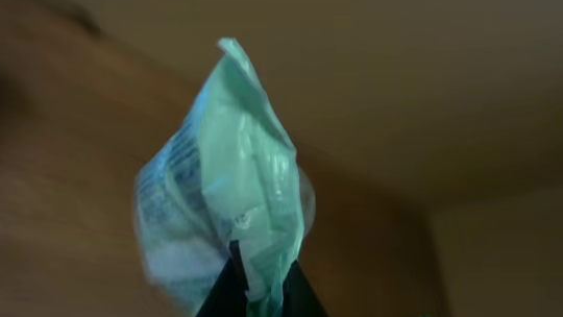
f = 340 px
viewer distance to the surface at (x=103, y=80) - 27.5 centimetres
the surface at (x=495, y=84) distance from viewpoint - 34.1 centimetres
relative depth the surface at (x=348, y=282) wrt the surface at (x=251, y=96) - 34.1 centimetres
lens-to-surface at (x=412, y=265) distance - 58.3 centimetres
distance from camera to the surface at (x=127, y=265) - 23.9 centimetres
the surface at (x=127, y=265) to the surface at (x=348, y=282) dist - 28.5 centimetres
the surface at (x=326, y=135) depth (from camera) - 42.3 centimetres
